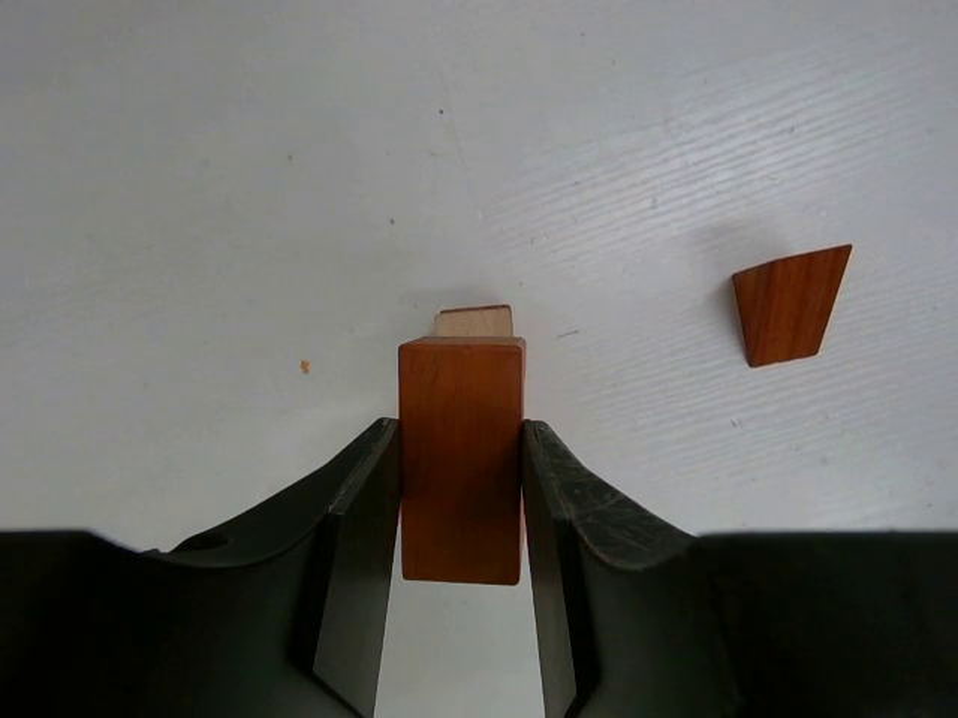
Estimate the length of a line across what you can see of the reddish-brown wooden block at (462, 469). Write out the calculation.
True span ≈ 6.0 cm
Edge pixels: (462, 338), (462, 581)
Span in the image = 581 − 338 = 243 px
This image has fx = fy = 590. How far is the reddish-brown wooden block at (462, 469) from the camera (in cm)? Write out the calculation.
Depth = focal length × true span / span in the image = 590 × 6.0 / 243 = 14.6 cm
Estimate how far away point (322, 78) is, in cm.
25.8
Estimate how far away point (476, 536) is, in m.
0.144
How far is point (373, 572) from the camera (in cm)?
11.0
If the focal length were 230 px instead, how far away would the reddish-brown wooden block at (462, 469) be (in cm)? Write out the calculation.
Depth = focal length × true span / span in the image = 230 × 6.0 / 243 = 5.7 cm
